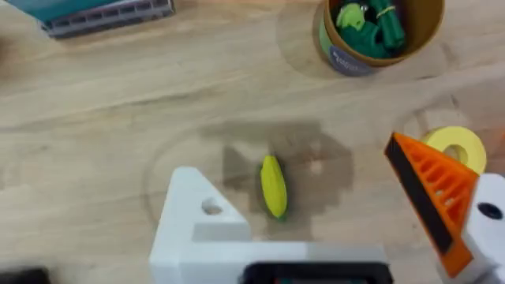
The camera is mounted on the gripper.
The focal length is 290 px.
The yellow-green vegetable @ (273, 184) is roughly 3.3cm across.
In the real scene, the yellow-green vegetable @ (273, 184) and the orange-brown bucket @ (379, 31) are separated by 26.1cm, point to point.
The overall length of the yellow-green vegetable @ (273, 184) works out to 8.8cm.
